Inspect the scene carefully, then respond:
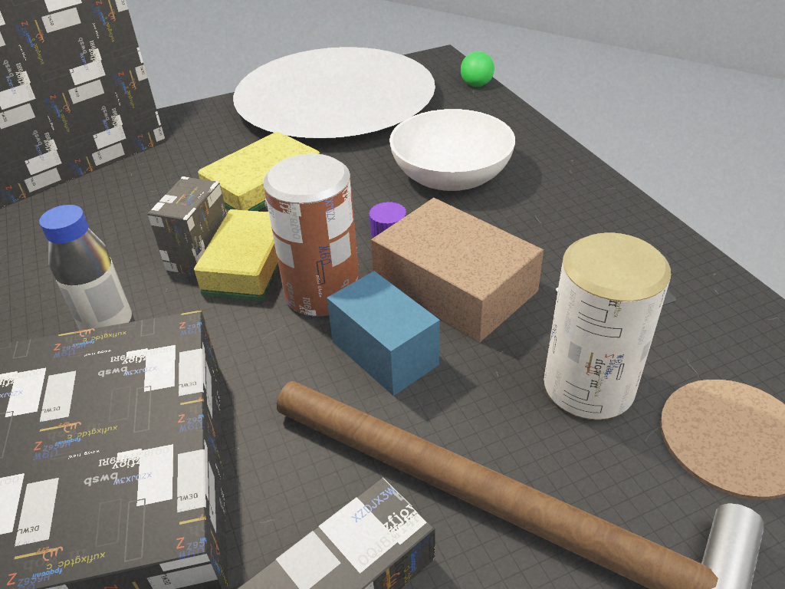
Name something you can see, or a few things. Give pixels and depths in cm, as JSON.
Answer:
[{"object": "bottle", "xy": [83, 270], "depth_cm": 51.7}, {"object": "box", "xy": [458, 267], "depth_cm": 55.9}]

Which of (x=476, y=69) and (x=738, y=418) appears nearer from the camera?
(x=738, y=418)

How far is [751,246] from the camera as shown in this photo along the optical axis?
6.926 ft

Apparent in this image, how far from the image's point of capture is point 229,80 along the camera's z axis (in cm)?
311.3

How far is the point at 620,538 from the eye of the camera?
40.4 centimetres

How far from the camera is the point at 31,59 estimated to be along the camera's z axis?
26.85 inches

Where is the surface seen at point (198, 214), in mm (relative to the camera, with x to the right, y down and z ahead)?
(-168, -70, 609)

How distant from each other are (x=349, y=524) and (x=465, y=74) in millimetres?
637

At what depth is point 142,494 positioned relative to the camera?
1.299ft

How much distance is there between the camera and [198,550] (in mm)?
369

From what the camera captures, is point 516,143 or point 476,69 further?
point 476,69

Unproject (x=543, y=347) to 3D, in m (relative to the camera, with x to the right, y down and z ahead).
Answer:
(0.119, 0.042, 0.554)

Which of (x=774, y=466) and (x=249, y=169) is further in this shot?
(x=249, y=169)

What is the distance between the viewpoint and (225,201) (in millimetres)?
707

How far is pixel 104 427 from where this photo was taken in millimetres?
432

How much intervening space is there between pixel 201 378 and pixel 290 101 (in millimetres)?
515

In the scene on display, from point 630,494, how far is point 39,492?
36.0 cm

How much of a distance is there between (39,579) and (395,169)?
0.523 m
